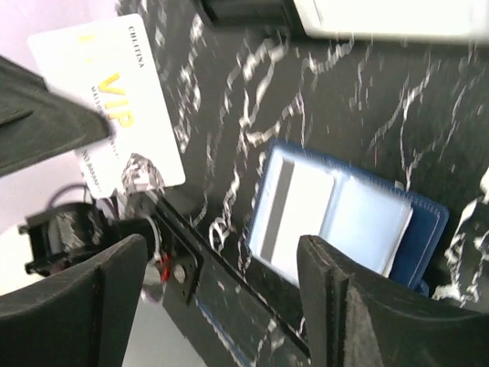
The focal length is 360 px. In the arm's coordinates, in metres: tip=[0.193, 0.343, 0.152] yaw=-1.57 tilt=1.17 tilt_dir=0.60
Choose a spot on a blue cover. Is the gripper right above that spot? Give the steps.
Blue cover: pixel (429, 219)
Going straight down, the gripper lands at: (370, 226)
Gap right in the image ~ 0.029 m
Gap up in the image ~ 0.005 m
Image right, in the arm's axes = (cos(yaw), sin(yaw)) = (cos(-1.57), sin(-1.57)) = (0.001, -1.000)
Image up, in the arm's axes = (-sin(yaw), cos(yaw)) = (1.000, 0.001)
Move = gap right * image right + gap up * image up = 0.029 * (0.001, -1.000) + 0.005 * (1.000, 0.001) = (0.005, -0.029) m
New position = tip + move = (0.193, 0.343) + (0.005, -0.029) = (0.198, 0.314) m
Length of the move = sqrt(0.005**2 + (-0.029)**2) = 0.029 m
Lined up (within 0.02 m)? 0.029 >= 0.02, so no
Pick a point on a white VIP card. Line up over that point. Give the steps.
White VIP card: pixel (97, 64)
Going straight down, the gripper lands at: (370, 226)
Gap right in the image ~ -0.054 m
Gap up in the image ~ 0.081 m
Image right, in the arm's axes = (cos(yaw), sin(yaw)) = (cos(-1.57), sin(-1.57)) = (0.001, -1.000)
Image up, in the arm's axes = (-sin(yaw), cos(yaw)) = (1.000, 0.001)
Move = gap right * image right + gap up * image up = -0.054 * (0.001, -1.000) + 0.081 * (1.000, 0.001) = (0.081, 0.054) m
New position = tip + move = (0.193, 0.343) + (0.081, 0.054) = (0.274, 0.397) m
Length of the move = sqrt(0.081**2 + 0.054**2) = 0.097 m
Lined up before moving (within 0.02 m)? 0.097 >= 0.02, so no
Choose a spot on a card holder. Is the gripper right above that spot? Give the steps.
Card holder: pixel (387, 226)
Going straight down, the gripper lands at: (370, 226)
Gap right in the image ~ 0.012 m
Gap up in the image ~ 0.000 m
Image right, in the arm's axes = (cos(yaw), sin(yaw)) = (cos(-1.57), sin(-1.57)) = (0.001, -1.000)
Image up, in the arm's axes = (-sin(yaw), cos(yaw)) = (1.000, 0.001)
Move = gap right * image right + gap up * image up = 0.012 * (0.001, -1.000) + 0.000 * (1.000, 0.001) = (0.000, -0.012) m
New position = tip + move = (0.193, 0.343) + (0.000, -0.012) = (0.193, 0.331) m
Length of the move = sqrt(0.000**2 + (-0.012)**2) = 0.012 m
Lined up (within 0.02 m)? 0.012 < 0.02, so yes
